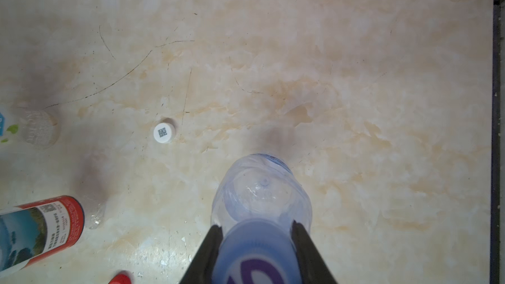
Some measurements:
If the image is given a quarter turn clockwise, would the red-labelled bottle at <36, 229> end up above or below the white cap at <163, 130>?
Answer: above
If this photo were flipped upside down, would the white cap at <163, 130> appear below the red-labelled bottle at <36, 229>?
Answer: yes
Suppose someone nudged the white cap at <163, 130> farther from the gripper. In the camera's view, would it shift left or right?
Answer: left
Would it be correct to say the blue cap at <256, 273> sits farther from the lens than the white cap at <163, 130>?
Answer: no
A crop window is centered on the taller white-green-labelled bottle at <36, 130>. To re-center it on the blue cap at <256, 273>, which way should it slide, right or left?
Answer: right
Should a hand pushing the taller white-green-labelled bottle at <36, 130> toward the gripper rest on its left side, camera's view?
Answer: yes
